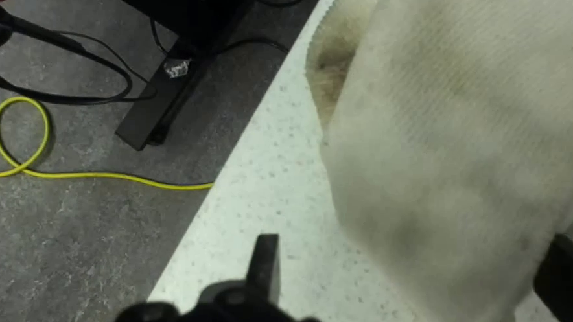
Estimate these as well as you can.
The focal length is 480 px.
> Compare the depth of the point at <547, 117> and the point at <406, 267>. Which is farther?
That would be the point at <406, 267>.
> Next: the point at <442, 281> or the point at <16, 77>, which is closer to the camera?
The point at <442, 281> is nearer the lens.
> I need to know which of the point at <459, 109> and the point at <1, 162> is farther from the camera.
The point at <1, 162>, it's more distant.
> What's the length of the vector from the point at <459, 109> to the point at <547, 117>?
Roughly 1.0 inches in a straight line.
